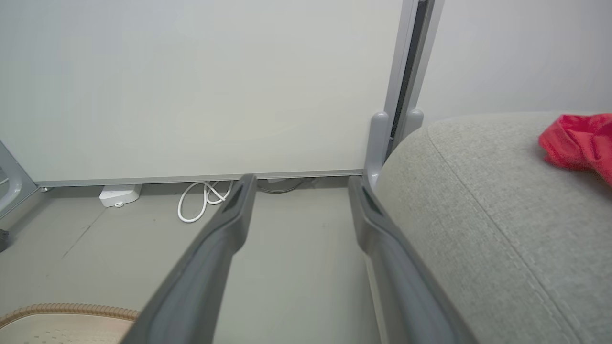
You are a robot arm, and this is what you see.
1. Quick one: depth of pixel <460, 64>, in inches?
18.4 in
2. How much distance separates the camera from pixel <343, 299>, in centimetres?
43.0 cm
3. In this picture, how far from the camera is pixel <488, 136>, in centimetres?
21.7 cm
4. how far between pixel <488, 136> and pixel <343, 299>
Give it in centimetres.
36.0 cm
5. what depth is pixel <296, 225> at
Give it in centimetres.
57.5 cm
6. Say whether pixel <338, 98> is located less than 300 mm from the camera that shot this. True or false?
false
